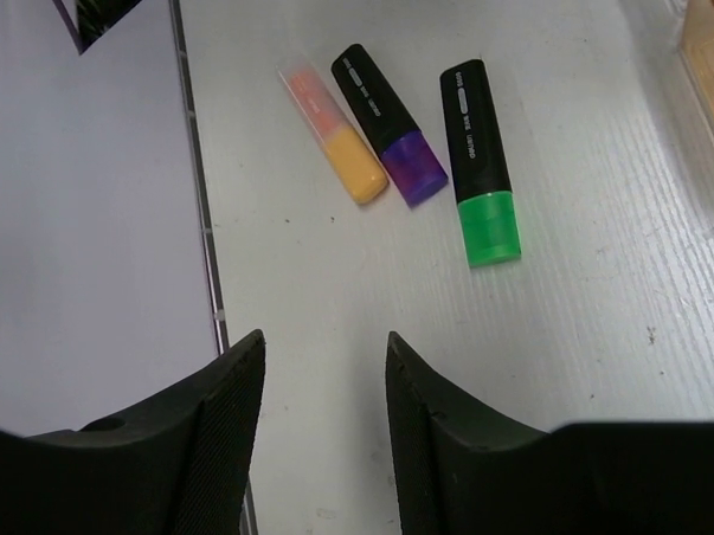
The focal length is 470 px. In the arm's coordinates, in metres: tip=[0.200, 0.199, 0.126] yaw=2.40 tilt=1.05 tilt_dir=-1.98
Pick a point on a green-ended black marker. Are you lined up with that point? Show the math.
Green-ended black marker: at (476, 150)
Spot straight below the gripper: (438, 336)
Gap right in the picture ≈ 0.026 m
Gap up in the picture ≈ 0.092 m
Picture right, in the arm's axes = (cos(yaw), sin(yaw)) = (cos(2.40), sin(2.40)) = (-0.737, 0.675)
Picture up, in the arm's axes = (-sin(yaw), cos(yaw)) = (-0.675, -0.737)
Move = gap right × picture right + gap up × picture up = 0.026 × (-0.737, 0.675) + 0.092 × (-0.675, -0.737) = (-0.081, -0.050) m
Target = tip + move = (0.200, 0.199) + (-0.081, -0.050) = (0.119, 0.149) m
Distance to move = √((-0.081)² + (-0.050)²) = 0.095 m
Lined up (within 0.02 m)? 0.095 ≥ 0.02, so no
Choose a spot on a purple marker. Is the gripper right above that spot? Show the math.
Purple marker: at (392, 130)
Spot straight below the gripper: (438, 336)
Gap right in the picture ≈ -0.019 m
Gap up in the picture ≈ 0.111 m
Picture right, in the arm's axes = (cos(yaw), sin(yaw)) = (cos(2.40), sin(2.40)) = (-0.737, 0.675)
Picture up, in the arm's axes = (-sin(yaw), cos(yaw)) = (-0.675, -0.737)
Move = gap right × picture right + gap up × picture up = -0.019 × (-0.737, 0.675) + 0.111 × (-0.675, -0.737) = (-0.061, -0.095) m
Target = tip + move = (0.200, 0.199) + (-0.061, -0.095) = (0.139, 0.104) m
Distance to move = √((-0.061)² + (-0.095)²) = 0.113 m
Lined up (within 0.02 m)? 0.113 ≥ 0.02, so no
